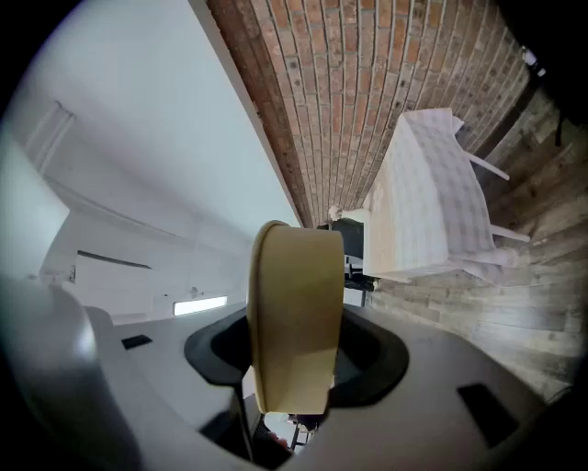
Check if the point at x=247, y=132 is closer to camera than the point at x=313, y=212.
Yes
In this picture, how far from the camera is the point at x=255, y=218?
1.92 m
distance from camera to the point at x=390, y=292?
1.77 m
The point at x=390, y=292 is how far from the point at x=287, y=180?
2.10 m
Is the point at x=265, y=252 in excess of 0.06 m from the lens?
Yes
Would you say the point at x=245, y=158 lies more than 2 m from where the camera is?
No
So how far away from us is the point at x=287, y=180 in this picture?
1.22 m
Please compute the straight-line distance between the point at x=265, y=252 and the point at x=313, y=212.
1.73 m
